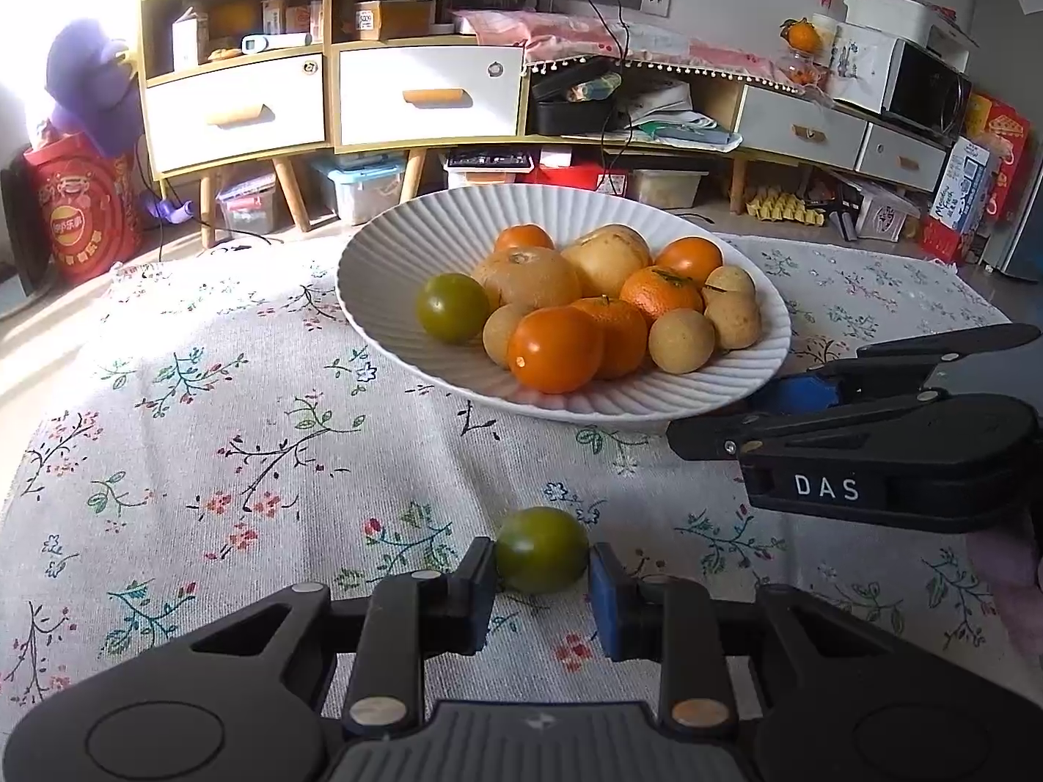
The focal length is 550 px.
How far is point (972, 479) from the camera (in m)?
0.09
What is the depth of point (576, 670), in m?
0.14
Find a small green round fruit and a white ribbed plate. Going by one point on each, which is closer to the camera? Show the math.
Small green round fruit: at (543, 549), depth ≈ 14.0 cm
White ribbed plate: at (445, 231), depth ≈ 27.0 cm
Depths: 14.0 < 27.0
Closer: small green round fruit
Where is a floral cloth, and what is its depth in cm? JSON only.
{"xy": [229, 446], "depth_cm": 18.2}
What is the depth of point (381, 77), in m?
0.82
